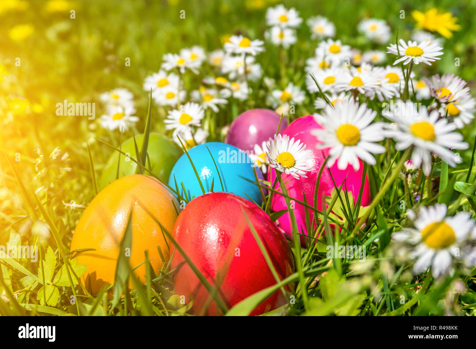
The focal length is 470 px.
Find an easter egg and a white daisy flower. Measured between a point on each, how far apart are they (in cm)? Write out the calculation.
Easter egg: at (309, 181), depth ≈ 20.6 cm
White daisy flower: at (423, 134), depth ≈ 15.3 cm
Offset in the image plane ≈ 3.3 cm
Depth offset = 20.6 − 15.3 = 5.3 cm
Straight-line distance = √(offset in the image plane² + depth offset²) = √(3.3² + 5.3²) = 6.2 cm
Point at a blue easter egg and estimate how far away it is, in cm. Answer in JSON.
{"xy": [208, 173], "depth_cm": 22.2}
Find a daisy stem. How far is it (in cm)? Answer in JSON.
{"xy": [294, 241], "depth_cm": 17.0}
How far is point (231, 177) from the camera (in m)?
0.222
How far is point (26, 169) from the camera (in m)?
0.285
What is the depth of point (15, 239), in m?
0.210
